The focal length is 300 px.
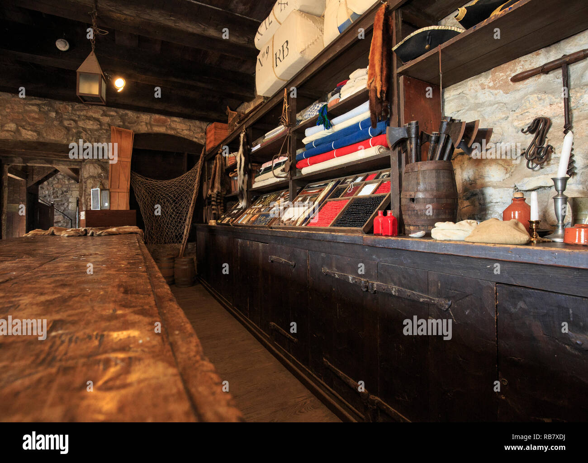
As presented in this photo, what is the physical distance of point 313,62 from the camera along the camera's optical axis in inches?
99.3

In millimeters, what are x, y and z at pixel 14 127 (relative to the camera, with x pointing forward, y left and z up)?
(4816, 4565, 1694)

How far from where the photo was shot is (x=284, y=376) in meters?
2.37

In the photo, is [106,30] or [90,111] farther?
[90,111]

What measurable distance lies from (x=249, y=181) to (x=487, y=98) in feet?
9.92

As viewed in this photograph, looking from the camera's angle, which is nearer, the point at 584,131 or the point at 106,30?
the point at 584,131

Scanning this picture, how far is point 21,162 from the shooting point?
5559 mm

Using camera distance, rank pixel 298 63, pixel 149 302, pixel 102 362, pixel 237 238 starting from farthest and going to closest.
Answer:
pixel 237 238 > pixel 298 63 > pixel 149 302 > pixel 102 362

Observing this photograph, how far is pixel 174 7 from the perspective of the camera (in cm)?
345

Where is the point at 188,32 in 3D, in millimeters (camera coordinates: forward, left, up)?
(3668, 1307, 2470)

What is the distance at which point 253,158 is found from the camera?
14.3 ft

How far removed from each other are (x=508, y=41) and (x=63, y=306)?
6.65ft

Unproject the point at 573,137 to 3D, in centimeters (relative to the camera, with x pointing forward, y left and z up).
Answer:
(135, -128, 43)

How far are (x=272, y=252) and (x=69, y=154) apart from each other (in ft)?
16.0

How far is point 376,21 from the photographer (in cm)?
176

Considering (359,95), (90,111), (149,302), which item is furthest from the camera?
(90,111)

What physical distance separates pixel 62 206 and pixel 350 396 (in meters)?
14.2

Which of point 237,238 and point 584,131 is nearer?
point 584,131

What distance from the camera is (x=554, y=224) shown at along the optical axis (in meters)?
1.36

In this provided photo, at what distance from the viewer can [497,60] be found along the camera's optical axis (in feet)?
5.24

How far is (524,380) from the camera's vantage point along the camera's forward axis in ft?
3.25

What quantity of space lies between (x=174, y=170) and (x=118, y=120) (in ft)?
4.40

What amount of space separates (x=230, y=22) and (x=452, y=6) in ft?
9.54
